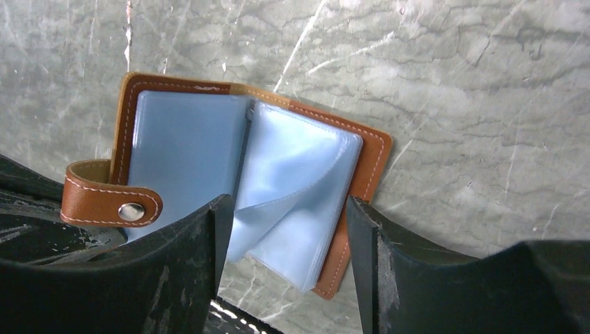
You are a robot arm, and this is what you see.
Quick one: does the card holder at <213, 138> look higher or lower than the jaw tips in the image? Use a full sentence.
In the image, the card holder at <213, 138> appears higher than the jaw tips.

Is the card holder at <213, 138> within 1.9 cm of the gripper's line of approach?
no

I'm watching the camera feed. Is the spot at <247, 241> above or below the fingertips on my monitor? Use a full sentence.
In the image, the spot at <247, 241> is below the fingertips.

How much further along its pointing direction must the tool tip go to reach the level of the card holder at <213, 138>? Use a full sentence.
In the pointing direction, the distance still to close between the jaws and the card holder at <213, 138> is 29 mm.

